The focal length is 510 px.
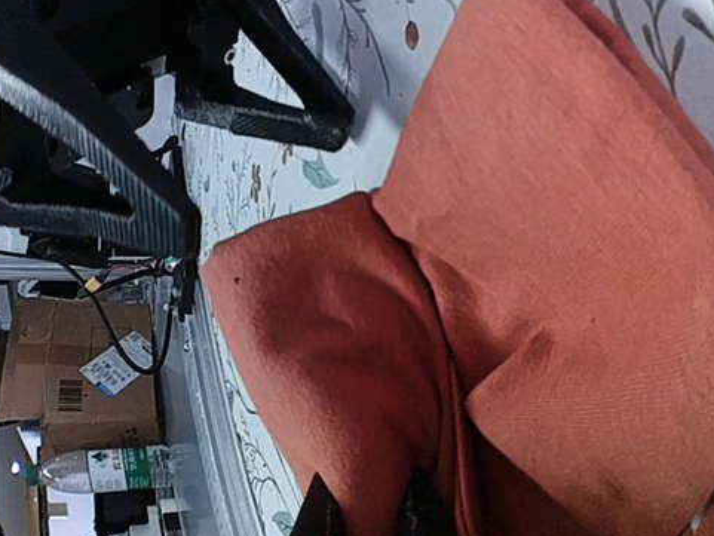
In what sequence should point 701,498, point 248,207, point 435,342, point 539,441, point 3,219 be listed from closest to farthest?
point 701,498, point 539,441, point 435,342, point 3,219, point 248,207

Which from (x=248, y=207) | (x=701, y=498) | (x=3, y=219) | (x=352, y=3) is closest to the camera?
(x=701, y=498)

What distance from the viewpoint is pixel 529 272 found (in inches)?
2.84

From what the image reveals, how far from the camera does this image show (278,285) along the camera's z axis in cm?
9.5

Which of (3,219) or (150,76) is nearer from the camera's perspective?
(3,219)

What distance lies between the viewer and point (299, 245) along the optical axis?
96mm

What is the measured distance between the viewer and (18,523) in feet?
9.94

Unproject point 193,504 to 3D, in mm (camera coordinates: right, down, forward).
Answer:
(-172, 251, 478)

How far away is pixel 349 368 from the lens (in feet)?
0.29

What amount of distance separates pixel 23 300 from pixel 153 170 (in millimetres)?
913

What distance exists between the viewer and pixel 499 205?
7.2 cm

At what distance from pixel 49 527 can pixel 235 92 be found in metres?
3.57

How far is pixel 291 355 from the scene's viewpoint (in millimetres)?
90

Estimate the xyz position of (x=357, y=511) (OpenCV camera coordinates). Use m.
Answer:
(0.000, 0.040, 0.077)

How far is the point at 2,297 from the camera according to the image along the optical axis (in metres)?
0.79

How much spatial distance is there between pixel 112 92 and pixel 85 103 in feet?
0.22

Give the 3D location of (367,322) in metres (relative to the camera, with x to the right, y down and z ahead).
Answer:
(0.002, 0.010, 0.091)

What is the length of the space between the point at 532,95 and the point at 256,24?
3.76 inches

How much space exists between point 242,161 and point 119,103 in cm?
10.9

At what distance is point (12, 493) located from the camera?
10.582 feet

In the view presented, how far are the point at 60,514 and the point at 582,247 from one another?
362.5 cm

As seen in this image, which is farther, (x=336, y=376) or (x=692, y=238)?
(x=336, y=376)

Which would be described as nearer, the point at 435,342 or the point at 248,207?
the point at 435,342
